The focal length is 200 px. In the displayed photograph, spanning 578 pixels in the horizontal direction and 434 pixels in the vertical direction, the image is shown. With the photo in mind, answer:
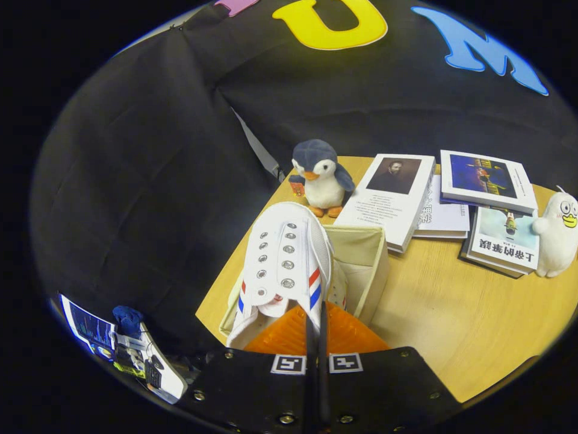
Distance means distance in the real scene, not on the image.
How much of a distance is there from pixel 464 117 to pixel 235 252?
2.934 ft

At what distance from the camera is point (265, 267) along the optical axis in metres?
0.144

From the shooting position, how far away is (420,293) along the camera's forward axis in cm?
29.6

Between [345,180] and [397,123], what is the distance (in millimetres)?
335

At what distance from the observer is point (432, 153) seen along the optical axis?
50.0 centimetres

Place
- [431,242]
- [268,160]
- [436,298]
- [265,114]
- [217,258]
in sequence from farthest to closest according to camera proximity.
[268,160] → [217,258] → [265,114] → [431,242] → [436,298]

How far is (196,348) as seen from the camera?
0.871 meters

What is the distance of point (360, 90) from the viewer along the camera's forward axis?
0.469m

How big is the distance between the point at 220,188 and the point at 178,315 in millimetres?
808

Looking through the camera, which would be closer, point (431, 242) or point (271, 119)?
point (431, 242)

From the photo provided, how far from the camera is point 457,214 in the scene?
0.930 ft

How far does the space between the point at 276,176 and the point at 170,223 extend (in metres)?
0.673

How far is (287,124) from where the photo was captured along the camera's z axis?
2.529 ft

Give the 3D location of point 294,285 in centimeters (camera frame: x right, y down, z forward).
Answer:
(0.2, 5.5, 13.1)

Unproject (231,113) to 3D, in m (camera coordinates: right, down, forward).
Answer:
(-0.310, -0.597, 0.842)

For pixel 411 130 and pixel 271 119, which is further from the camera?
pixel 271 119

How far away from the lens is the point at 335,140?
0.710 meters

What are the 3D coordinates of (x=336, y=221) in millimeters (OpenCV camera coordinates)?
(106, 11, 431)

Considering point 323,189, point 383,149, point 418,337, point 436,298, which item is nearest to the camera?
point 418,337

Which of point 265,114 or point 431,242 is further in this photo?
point 265,114

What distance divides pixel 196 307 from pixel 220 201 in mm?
672

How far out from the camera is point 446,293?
0.263 metres

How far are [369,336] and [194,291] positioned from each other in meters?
1.050
